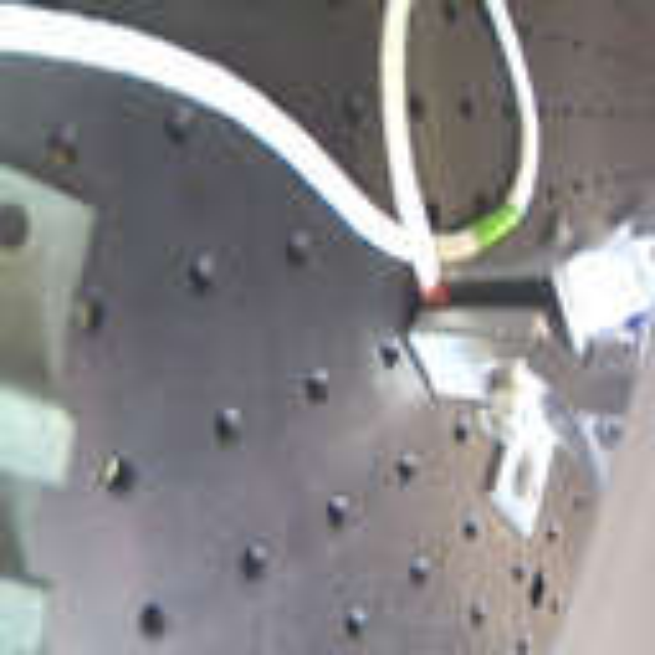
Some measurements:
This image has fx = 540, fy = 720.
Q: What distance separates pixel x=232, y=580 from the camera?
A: about 11.6 cm
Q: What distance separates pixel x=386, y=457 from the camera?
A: about 14.5 cm
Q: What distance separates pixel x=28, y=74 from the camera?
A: about 9.3 cm
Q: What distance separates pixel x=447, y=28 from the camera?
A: about 16.9 cm
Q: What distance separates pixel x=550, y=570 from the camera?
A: about 19.6 cm
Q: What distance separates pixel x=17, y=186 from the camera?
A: about 9.0 cm
